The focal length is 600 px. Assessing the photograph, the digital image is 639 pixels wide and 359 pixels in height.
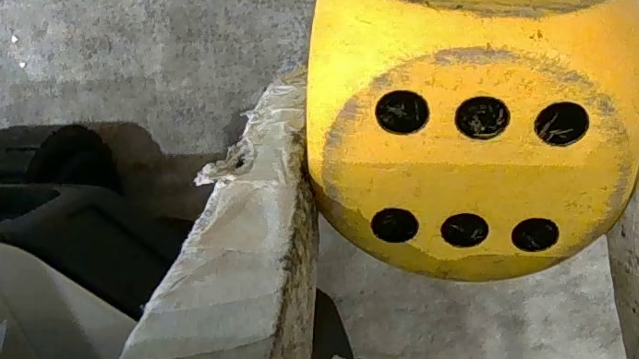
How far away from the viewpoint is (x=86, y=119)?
0.574 meters

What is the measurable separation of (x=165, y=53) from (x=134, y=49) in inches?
1.12

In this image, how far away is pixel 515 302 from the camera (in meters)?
0.555

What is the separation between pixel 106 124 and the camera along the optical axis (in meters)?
0.572

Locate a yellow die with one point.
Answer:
(475, 93)

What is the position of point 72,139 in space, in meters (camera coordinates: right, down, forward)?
(-0.204, -0.035, 0.527)

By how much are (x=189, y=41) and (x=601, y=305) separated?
1.470 feet

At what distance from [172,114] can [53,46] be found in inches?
4.72

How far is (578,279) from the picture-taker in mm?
534

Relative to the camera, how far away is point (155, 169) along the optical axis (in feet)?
1.896

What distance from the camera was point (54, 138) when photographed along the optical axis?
1.674 ft

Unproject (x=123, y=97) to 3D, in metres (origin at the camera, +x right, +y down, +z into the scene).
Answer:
(-0.174, -0.076, 0.559)

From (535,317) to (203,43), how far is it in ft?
1.303

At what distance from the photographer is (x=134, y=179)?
0.586m

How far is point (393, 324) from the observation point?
23.19 inches
